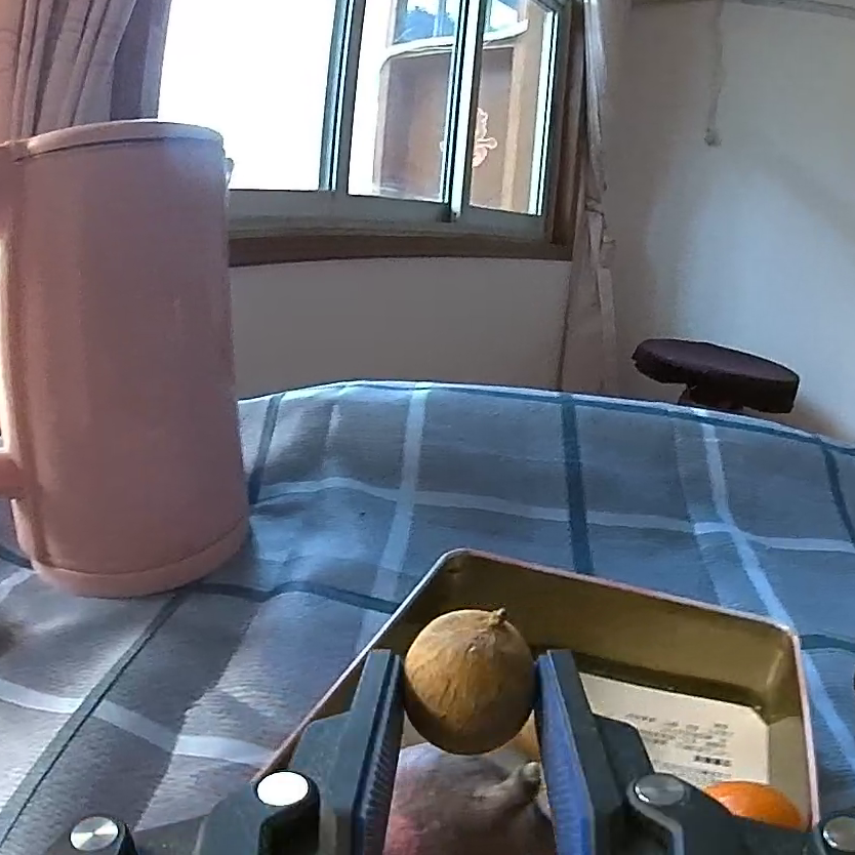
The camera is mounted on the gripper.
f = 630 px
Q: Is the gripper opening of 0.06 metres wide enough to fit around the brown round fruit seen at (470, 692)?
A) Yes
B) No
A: A
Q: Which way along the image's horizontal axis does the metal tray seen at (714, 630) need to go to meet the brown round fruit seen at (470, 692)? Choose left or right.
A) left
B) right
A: A
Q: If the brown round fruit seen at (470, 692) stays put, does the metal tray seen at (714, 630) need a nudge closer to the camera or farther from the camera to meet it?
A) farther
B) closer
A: B
